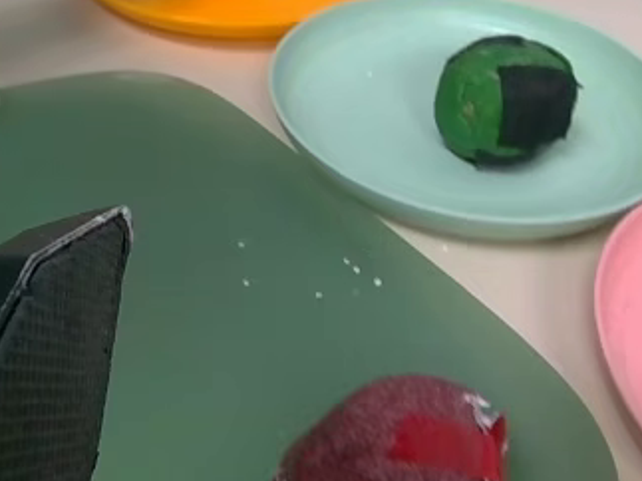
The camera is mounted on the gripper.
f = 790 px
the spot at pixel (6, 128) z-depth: 34 cm.
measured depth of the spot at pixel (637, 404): 24 cm.
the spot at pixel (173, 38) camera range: 42 cm.
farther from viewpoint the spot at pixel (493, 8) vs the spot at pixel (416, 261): The spot at pixel (493, 8).
